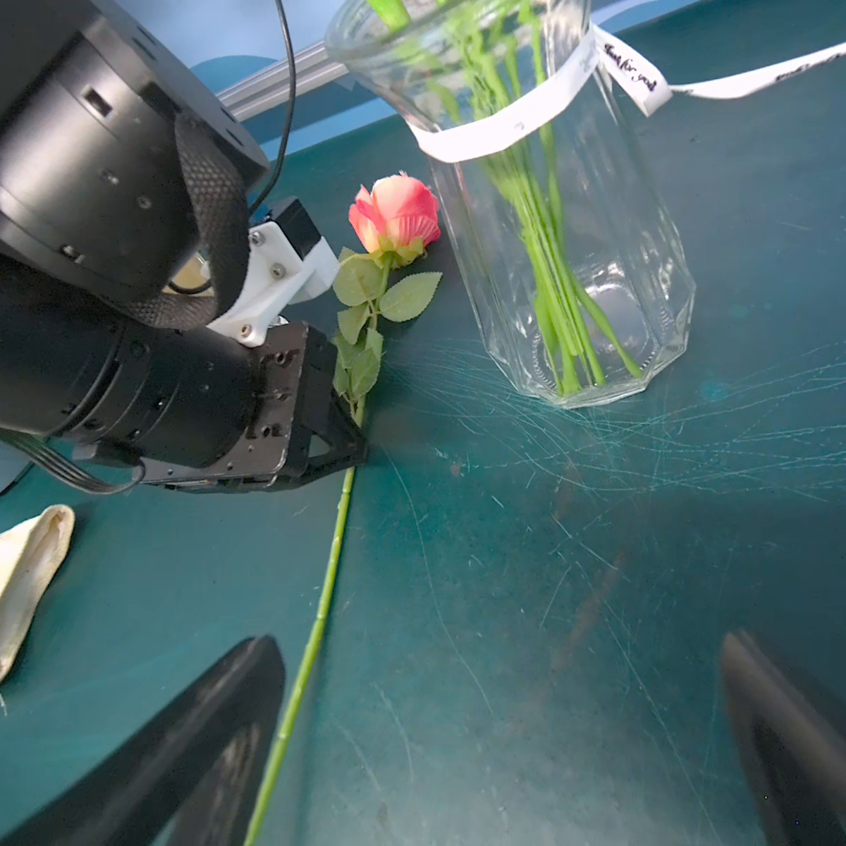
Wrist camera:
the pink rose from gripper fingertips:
33 cm.
